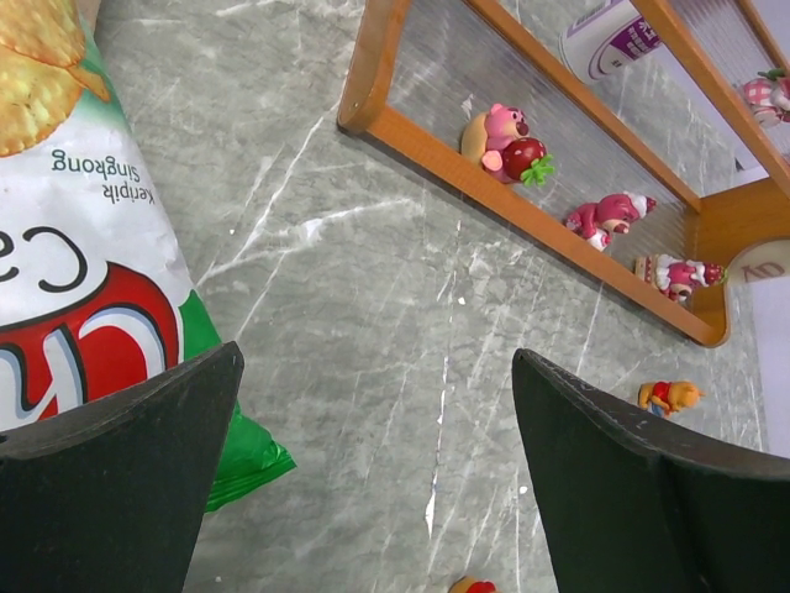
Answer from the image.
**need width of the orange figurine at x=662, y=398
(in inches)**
1.2 in

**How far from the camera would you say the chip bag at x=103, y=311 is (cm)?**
14.0 cm

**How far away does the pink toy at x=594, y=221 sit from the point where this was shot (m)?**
0.421 m

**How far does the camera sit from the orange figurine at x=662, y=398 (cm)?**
44.6 cm

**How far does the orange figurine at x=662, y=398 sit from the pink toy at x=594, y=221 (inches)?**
7.0 in

